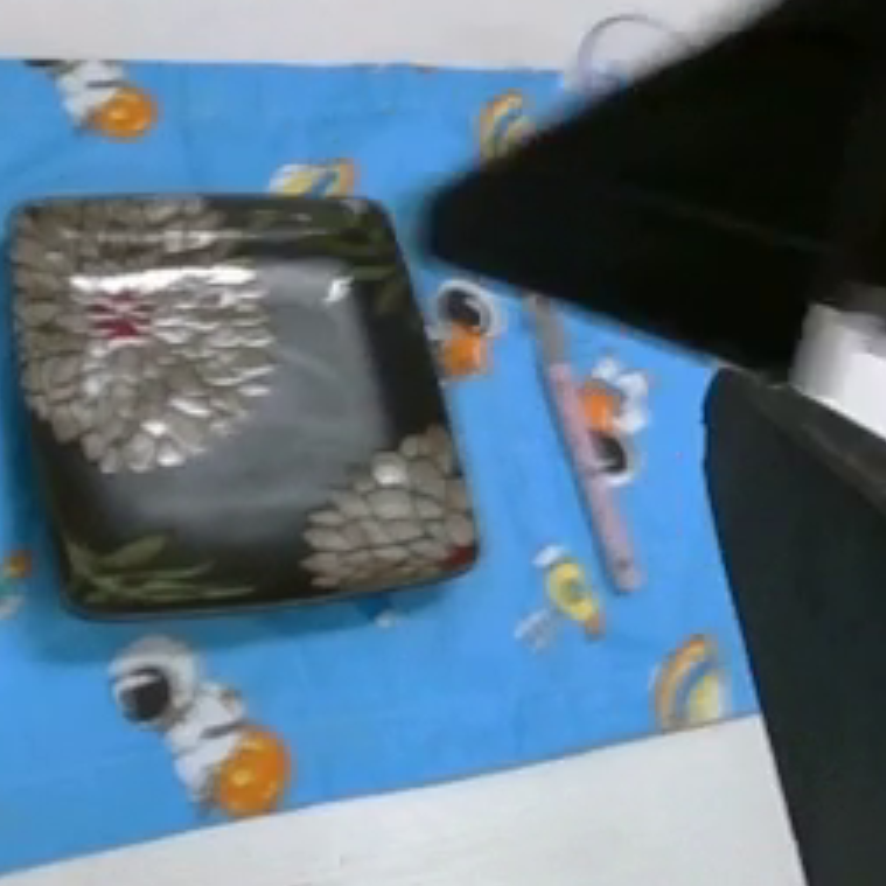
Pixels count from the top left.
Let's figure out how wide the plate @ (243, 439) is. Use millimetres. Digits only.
187
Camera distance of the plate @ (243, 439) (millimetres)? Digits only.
597
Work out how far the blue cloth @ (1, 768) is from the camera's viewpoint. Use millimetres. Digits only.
509
